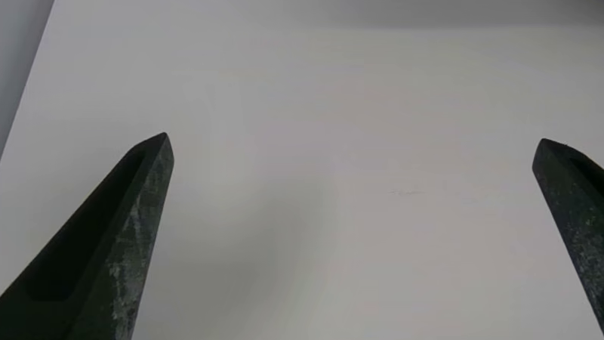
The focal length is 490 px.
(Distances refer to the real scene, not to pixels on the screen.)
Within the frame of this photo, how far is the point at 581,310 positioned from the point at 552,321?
0.68 inches

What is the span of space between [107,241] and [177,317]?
0.704ft

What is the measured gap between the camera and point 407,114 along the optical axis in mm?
317

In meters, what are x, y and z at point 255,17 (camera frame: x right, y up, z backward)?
(-0.034, 0.114, -0.364)

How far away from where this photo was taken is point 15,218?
12.64 inches

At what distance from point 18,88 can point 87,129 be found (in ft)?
0.26

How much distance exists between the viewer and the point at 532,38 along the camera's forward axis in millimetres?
330

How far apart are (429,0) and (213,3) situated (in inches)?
6.41

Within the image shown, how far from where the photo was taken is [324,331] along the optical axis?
27.1 centimetres

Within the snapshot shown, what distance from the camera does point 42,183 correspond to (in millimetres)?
329

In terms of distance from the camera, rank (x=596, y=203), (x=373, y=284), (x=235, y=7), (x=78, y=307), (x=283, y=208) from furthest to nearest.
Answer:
1. (x=235, y=7)
2. (x=283, y=208)
3. (x=373, y=284)
4. (x=596, y=203)
5. (x=78, y=307)

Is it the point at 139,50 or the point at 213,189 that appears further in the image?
the point at 139,50

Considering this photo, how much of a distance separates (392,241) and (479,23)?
17.0 centimetres

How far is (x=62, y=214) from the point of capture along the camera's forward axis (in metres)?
0.32

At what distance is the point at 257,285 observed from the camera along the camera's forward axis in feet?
0.94

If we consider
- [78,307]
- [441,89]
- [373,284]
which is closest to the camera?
[78,307]

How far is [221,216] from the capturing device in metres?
0.30

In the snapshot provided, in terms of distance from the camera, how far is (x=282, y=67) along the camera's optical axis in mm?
343

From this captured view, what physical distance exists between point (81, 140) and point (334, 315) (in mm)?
209

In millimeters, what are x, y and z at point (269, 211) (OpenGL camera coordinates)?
(-20, -26, -302)

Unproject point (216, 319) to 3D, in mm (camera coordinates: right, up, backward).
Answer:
(-49, -86, -280)

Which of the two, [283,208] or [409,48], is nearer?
[283,208]

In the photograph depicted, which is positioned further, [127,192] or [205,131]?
[205,131]
